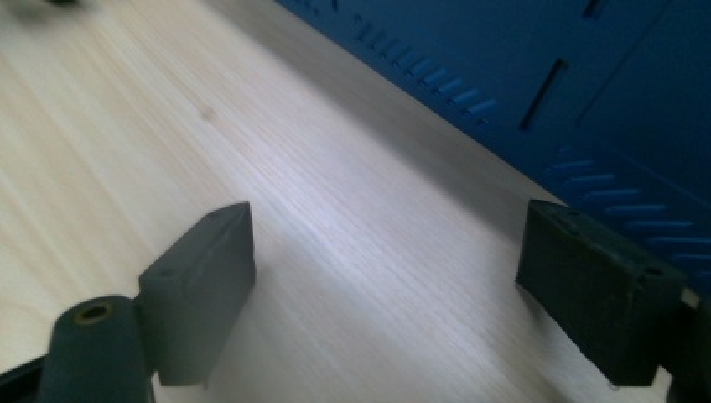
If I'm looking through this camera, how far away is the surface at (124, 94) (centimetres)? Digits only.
13.8

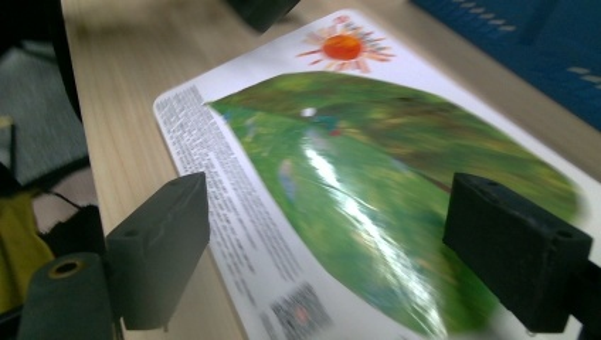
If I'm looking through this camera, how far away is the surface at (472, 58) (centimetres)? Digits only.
16.4

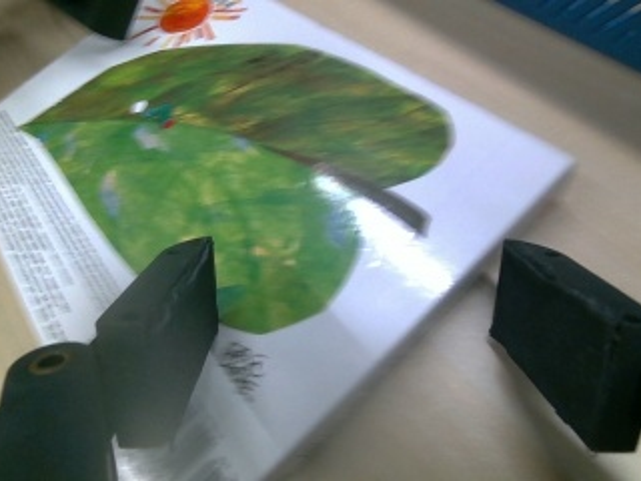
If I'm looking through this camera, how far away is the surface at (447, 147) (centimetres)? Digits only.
11.7

